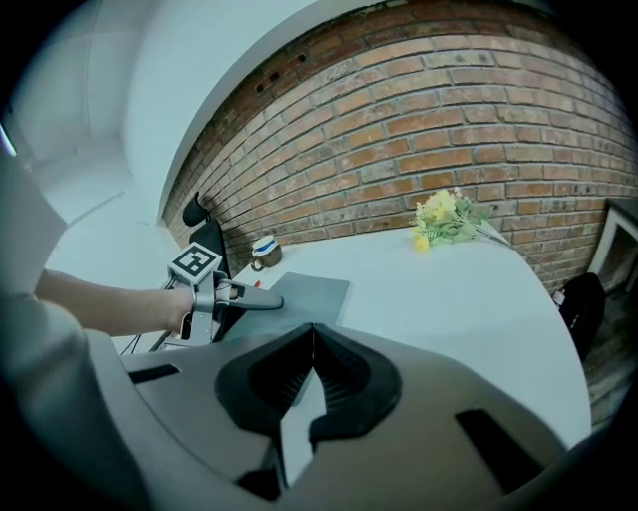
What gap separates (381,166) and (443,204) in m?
0.23

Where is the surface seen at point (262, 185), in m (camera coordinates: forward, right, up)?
(0.636, -0.246, 0.305)

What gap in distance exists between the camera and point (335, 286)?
29.0 centimetres

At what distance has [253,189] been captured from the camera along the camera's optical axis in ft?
2.20

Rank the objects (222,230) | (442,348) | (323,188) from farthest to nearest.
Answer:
(222,230) > (323,188) > (442,348)

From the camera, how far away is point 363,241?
0.42m

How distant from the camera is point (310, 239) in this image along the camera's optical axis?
695 mm

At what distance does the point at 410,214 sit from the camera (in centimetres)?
45.6

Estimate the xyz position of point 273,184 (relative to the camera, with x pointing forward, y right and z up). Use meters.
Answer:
(0.611, -0.186, 0.294)

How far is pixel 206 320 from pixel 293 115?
0.63 meters

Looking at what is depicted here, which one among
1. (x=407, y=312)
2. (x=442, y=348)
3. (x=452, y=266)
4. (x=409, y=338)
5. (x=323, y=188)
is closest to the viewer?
(x=442, y=348)

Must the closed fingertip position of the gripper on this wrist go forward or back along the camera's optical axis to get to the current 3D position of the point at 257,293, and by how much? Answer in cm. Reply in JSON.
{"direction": "forward", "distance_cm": 12.6}

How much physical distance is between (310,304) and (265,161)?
59.9cm

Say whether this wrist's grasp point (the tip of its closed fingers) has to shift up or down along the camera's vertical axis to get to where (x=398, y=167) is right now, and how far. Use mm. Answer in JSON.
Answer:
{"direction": "up", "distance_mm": 313}

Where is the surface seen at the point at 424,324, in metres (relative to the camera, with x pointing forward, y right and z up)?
(0.166, 0.145, -0.098)

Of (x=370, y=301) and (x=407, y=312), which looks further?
(x=370, y=301)

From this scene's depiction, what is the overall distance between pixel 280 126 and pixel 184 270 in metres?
0.57

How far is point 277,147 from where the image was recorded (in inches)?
20.04

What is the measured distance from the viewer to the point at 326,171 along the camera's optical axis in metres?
0.49

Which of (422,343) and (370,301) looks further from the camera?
(370,301)

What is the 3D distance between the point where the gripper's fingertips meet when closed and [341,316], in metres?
0.15

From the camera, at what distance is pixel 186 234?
1.39 metres

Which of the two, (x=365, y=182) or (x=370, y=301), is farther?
(x=365, y=182)

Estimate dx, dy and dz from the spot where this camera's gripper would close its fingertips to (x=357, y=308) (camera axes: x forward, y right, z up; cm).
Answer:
(13.0, 7.5, -4.2)

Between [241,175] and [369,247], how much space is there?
0.68 metres

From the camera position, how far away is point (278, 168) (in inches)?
22.03

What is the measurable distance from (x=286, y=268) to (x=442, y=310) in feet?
1.27
